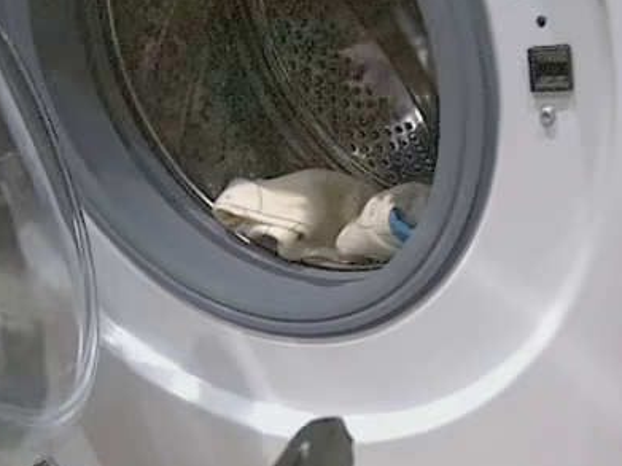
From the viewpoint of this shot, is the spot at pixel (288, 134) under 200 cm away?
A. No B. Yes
B
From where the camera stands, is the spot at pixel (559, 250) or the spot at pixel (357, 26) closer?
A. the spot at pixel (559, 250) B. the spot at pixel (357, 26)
A
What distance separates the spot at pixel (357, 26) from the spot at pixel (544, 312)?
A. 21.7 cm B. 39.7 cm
B
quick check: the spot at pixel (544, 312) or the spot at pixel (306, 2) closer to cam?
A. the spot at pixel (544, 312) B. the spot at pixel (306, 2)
A
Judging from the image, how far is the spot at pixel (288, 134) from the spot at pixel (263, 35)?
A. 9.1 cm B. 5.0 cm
A
